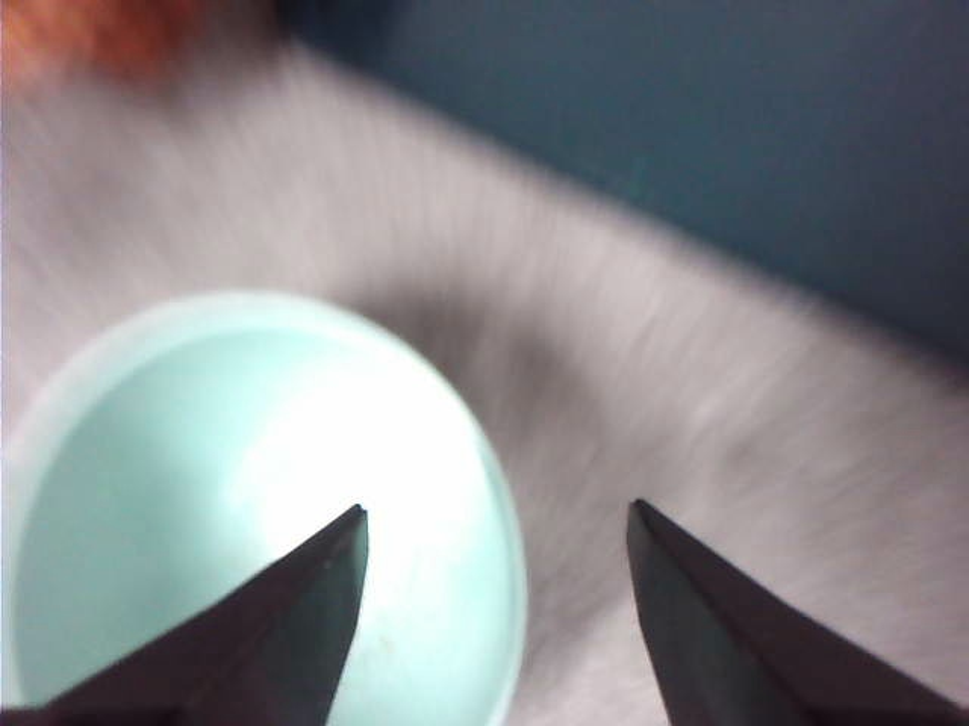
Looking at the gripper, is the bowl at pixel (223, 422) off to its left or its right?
left
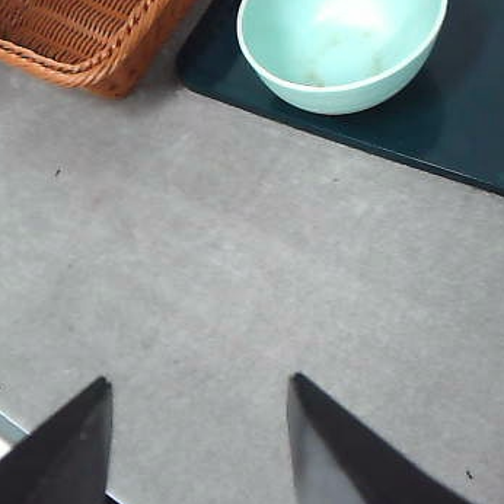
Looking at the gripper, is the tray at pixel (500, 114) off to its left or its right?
right
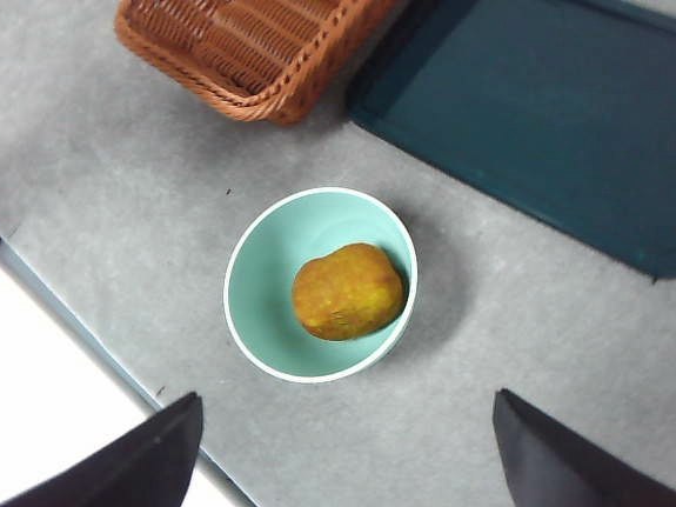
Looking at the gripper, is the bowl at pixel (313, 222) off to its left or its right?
left
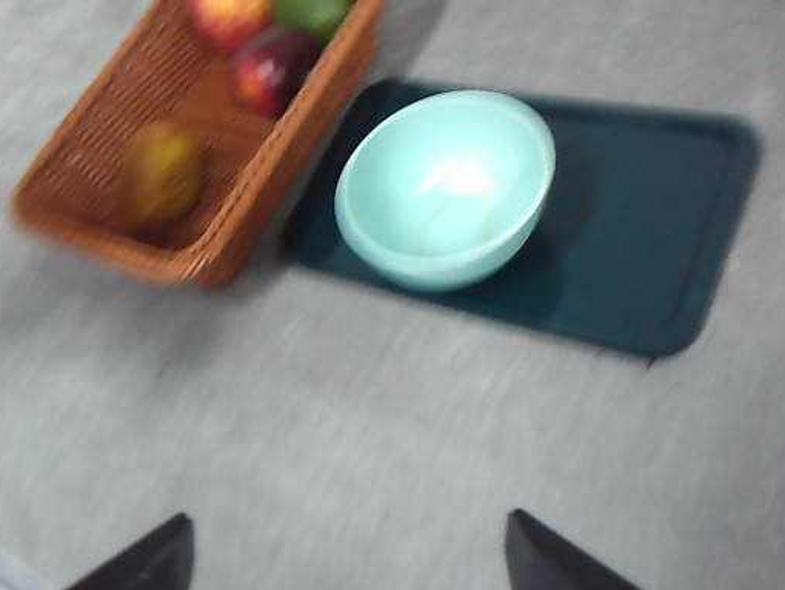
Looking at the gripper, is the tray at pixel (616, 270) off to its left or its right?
right
